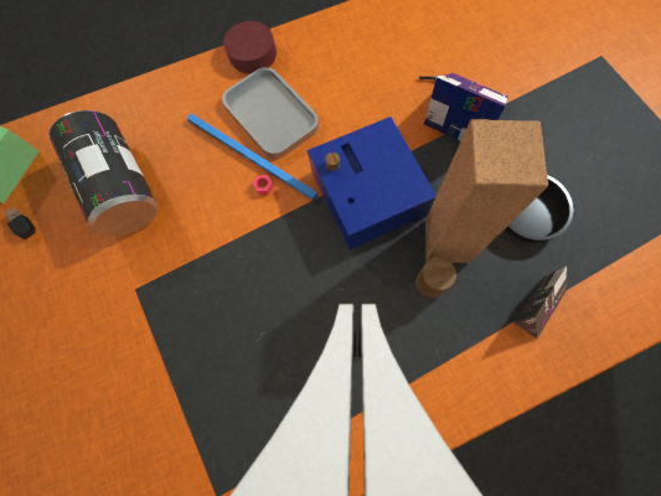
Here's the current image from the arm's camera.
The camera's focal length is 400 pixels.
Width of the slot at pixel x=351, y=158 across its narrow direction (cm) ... 0.9cm
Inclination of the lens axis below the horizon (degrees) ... 72 degrees
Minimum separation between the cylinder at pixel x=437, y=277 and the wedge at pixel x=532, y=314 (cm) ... 7.6cm
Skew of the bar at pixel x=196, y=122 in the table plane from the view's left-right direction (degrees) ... 35 degrees
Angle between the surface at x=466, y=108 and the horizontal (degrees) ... 90 degrees
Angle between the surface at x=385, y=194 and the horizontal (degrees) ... 0 degrees
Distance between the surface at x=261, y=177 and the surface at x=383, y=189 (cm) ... 14.2cm
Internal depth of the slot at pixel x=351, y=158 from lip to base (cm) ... 0.8cm
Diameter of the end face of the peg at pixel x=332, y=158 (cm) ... 1.4cm
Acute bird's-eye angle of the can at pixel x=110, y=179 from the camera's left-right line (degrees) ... 59 degrees
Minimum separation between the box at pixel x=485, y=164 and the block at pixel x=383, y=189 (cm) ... 0.4cm
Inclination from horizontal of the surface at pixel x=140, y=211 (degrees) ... 90 degrees
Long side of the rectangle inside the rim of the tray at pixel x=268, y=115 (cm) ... 10.3cm
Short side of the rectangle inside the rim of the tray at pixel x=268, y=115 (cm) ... 6.9cm
